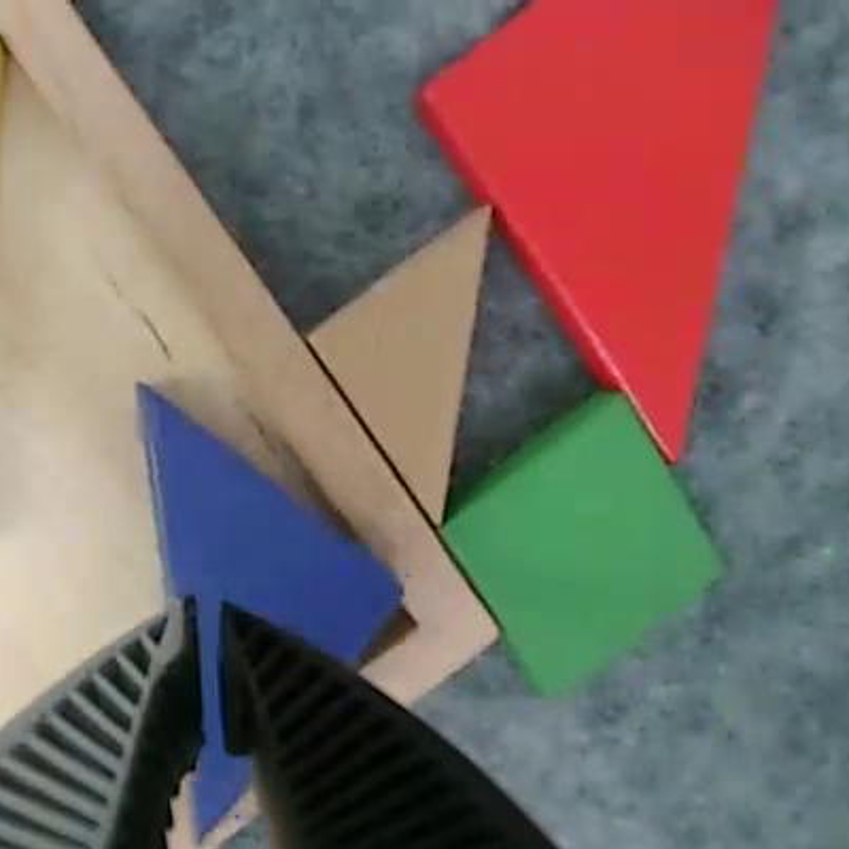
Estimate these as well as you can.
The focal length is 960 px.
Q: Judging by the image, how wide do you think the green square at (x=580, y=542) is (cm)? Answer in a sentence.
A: A gripper closing on the green square at (x=580, y=542) needs an opening of about 3.6 cm.
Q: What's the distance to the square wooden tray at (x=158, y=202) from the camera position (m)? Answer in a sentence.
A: The square wooden tray at (x=158, y=202) lies at roughly 0.144 m from the camera.
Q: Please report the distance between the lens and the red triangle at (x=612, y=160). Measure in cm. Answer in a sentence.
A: From where the picture was taken, the red triangle at (x=612, y=160) is about 14.3 cm away.
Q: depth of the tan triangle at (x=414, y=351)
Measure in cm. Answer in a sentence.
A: Measured from the camera, the tan triangle at (x=414, y=351) is 15.0 cm away.
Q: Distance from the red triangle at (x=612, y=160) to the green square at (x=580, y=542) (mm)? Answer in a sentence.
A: The vector from the green square at (x=580, y=542) to the red triangle at (x=612, y=160) has a length of 58 mm.
